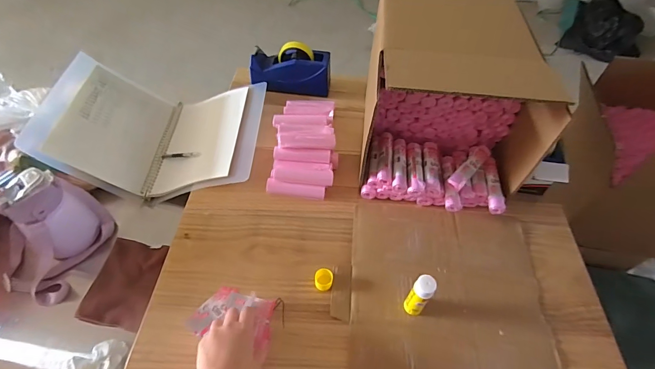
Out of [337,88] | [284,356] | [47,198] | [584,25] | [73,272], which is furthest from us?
[584,25]

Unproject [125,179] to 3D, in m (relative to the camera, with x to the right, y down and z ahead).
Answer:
(-0.456, -0.013, 0.812)

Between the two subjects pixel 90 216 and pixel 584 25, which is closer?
pixel 90 216

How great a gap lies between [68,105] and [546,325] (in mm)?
1019

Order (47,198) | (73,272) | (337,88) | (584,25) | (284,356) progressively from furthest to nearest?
(584,25) > (337,88) > (73,272) > (47,198) > (284,356)

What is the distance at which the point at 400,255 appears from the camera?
67.4cm

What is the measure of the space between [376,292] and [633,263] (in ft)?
2.523

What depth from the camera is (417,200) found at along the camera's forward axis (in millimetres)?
734

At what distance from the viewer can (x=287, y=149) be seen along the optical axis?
0.742m

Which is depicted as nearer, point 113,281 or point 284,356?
point 284,356

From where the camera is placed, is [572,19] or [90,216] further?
[572,19]

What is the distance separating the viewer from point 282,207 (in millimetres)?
717

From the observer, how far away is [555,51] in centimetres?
197.6

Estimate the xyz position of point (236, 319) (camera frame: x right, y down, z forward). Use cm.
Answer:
(-13.1, 19.4, 52.6)

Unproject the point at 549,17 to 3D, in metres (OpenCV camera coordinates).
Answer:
(1.341, -1.014, 2.130)

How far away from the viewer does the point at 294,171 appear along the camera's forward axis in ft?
2.396

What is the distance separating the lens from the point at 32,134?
689mm

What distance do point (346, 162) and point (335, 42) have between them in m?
1.002

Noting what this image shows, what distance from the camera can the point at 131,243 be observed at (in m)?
0.722

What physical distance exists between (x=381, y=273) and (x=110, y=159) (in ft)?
2.101

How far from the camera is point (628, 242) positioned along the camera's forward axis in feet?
2.950

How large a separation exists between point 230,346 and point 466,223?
1.597 feet

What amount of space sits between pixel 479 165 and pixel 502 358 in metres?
0.343
